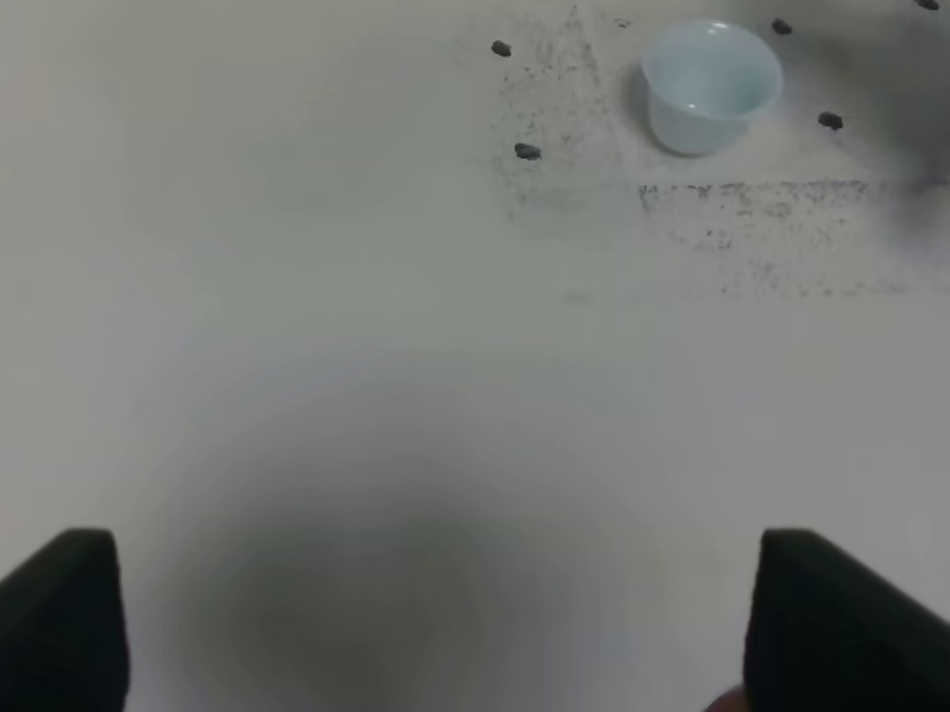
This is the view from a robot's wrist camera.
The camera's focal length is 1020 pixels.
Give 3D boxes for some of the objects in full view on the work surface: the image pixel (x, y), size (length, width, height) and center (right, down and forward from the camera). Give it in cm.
white cup: [707, 80], [5.4, 5.1, 3.9], [9.6, -11.0, 44.1] cm

